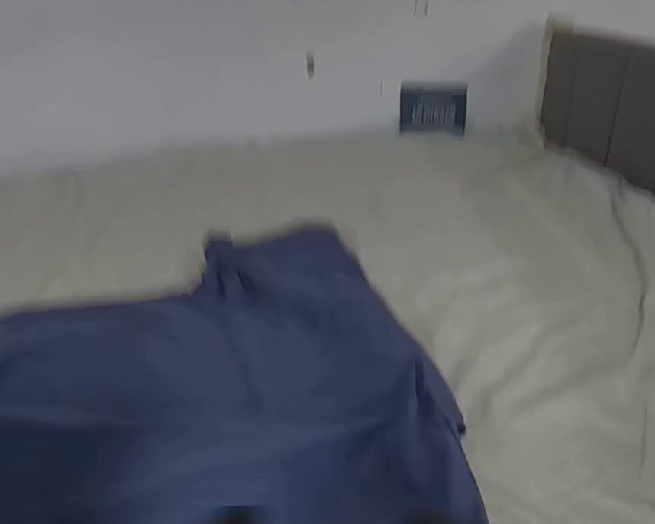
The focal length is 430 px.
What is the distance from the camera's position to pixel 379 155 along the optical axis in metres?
0.854

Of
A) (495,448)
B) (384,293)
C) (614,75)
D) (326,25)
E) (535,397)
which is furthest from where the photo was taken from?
(326,25)

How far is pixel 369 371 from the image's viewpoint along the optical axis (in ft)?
1.121

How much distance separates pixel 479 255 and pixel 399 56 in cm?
71.0

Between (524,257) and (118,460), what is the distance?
1.567ft

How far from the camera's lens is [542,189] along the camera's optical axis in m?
0.668

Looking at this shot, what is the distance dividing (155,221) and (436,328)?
46.8 centimetres

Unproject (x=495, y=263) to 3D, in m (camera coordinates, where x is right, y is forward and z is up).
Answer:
(0.196, 0.483, 0.002)

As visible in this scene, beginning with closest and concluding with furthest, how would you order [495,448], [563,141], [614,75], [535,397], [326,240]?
1. [495,448]
2. [535,397]
3. [326,240]
4. [614,75]
5. [563,141]

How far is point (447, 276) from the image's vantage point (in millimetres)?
466

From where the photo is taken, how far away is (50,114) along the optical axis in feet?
3.232

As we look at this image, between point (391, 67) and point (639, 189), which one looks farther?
point (391, 67)

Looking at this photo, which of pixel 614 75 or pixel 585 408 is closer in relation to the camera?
pixel 585 408

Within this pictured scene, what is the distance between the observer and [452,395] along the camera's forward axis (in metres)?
0.316

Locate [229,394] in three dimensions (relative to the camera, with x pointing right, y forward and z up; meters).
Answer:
(-0.082, 0.342, -0.108)

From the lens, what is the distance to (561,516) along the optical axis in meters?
0.232

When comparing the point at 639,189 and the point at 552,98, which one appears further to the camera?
the point at 552,98

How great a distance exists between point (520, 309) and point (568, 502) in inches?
8.28

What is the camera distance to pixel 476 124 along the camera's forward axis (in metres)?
1.089

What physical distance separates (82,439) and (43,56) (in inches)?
41.93

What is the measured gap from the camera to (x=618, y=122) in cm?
66.2

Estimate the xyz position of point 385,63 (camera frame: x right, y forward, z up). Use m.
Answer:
(0.137, 1.007, 0.494)

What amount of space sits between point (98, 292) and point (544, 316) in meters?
0.506
